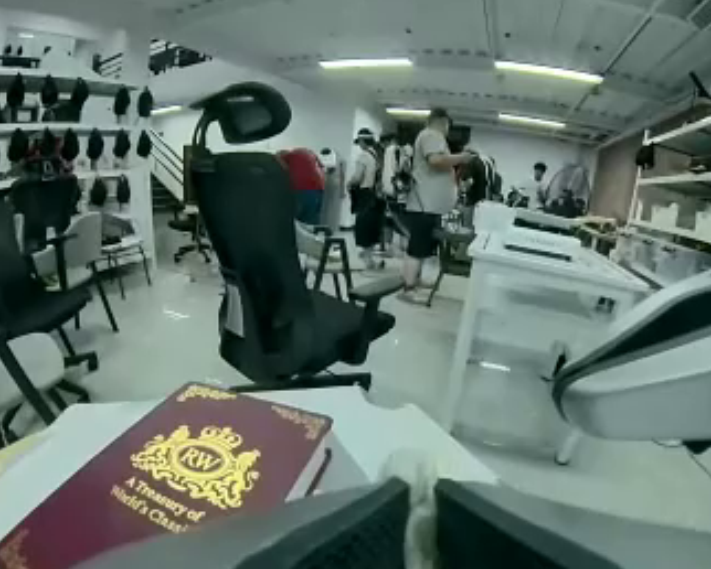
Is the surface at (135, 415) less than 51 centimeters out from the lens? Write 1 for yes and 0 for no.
1
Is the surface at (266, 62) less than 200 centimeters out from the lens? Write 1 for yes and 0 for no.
0
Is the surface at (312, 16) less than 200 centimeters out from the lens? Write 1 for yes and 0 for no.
0
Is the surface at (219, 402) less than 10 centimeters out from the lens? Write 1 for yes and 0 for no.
0
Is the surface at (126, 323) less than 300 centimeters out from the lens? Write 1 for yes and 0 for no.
1
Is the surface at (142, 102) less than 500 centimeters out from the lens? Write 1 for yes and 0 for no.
1
